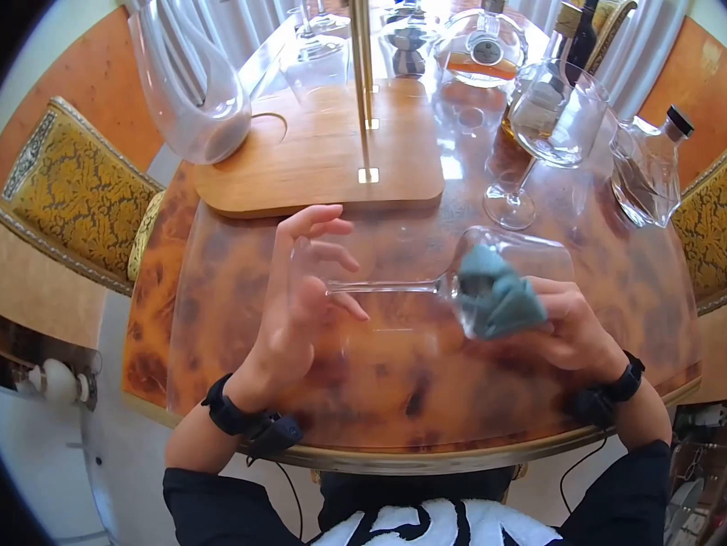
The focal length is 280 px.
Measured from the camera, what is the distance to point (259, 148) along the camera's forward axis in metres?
0.387

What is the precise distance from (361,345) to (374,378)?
0.128 ft

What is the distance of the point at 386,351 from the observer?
11.44 inches

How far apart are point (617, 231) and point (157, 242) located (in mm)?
748

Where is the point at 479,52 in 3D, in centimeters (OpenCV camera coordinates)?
(19.9, -39.9, 35.6)

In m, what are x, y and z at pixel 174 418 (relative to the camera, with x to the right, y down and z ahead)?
(-0.257, 0.191, 0.273)

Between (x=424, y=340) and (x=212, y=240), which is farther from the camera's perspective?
(x=212, y=240)

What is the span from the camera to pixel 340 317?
30.8 cm

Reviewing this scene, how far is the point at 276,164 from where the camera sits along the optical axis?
1.206 feet

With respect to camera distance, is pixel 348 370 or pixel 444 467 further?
pixel 444 467

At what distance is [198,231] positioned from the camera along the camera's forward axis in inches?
14.87

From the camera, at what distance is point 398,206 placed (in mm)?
345

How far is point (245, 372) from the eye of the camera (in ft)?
0.707

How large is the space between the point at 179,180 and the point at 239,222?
0.205 meters

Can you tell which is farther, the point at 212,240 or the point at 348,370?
the point at 212,240

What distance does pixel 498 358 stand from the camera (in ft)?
0.870

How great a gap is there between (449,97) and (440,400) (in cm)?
53.0

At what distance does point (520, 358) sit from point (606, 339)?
0.102 metres

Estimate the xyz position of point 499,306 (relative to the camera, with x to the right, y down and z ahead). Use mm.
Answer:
(89, 22, 169)

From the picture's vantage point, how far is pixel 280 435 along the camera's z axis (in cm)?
22.6

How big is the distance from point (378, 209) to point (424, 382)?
0.694ft
